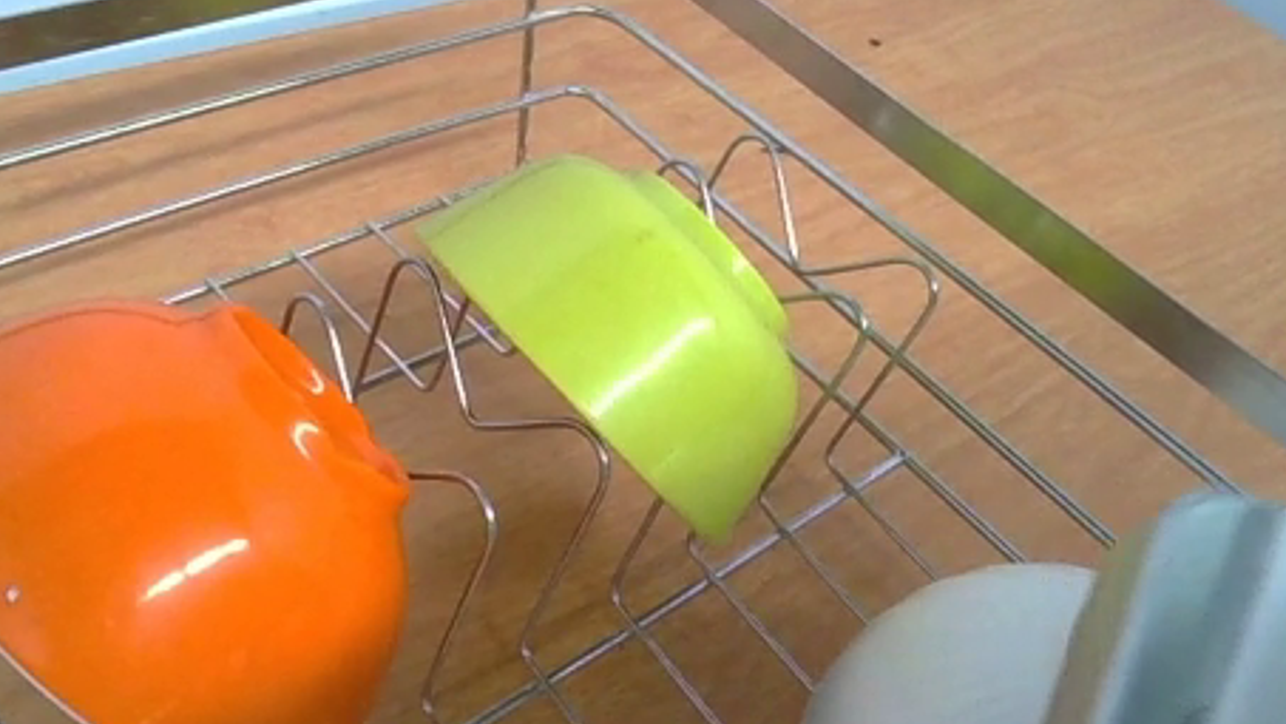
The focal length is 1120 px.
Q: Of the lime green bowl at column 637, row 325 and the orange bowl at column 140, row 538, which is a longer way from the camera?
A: lime green bowl
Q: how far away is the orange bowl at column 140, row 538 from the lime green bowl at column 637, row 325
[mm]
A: 114
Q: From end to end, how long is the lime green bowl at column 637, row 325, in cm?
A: 9.4
